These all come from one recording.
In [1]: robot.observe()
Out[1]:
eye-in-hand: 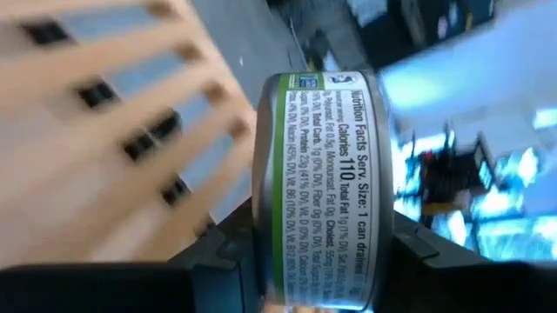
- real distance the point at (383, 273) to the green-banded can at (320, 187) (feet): 0.1
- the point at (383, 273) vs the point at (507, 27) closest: point at (383, 273)
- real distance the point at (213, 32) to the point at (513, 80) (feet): 12.4
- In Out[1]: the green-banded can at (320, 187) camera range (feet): 0.2
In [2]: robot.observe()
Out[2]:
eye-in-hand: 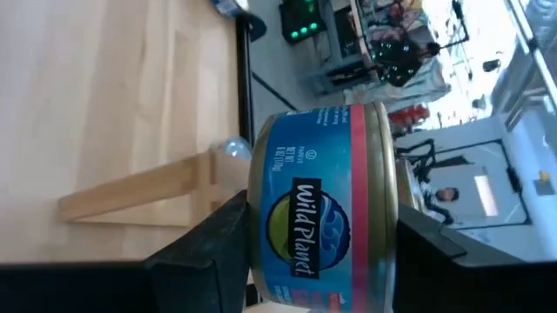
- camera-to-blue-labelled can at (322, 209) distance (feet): 0.3
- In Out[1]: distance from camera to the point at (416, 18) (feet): 7.8
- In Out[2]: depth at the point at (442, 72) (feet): 12.7
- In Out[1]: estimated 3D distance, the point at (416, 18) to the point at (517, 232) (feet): 7.7
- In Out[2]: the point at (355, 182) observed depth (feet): 0.3
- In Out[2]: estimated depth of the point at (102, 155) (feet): 0.9
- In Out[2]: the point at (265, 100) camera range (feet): 8.2
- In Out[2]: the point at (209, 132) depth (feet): 1.4
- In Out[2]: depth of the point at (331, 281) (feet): 0.3
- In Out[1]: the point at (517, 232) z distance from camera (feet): 9.3
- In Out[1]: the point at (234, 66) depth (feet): 6.0
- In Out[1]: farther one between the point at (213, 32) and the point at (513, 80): point at (513, 80)
